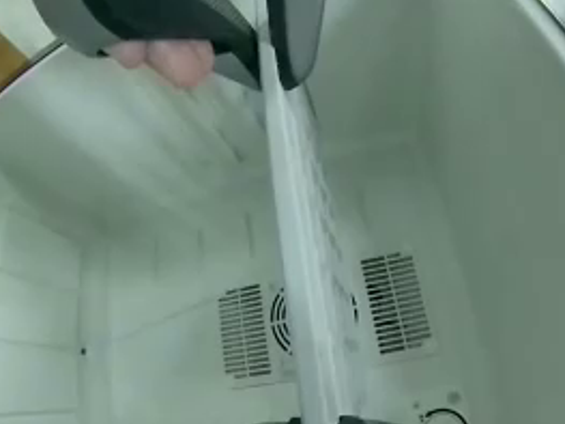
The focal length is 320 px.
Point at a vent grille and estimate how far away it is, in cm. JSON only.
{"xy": [381, 300], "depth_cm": 28.2}
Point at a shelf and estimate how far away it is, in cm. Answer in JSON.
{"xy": [306, 289], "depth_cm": 10.8}
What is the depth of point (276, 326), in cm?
29.4
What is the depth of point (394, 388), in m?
0.257
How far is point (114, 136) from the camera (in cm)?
25.0
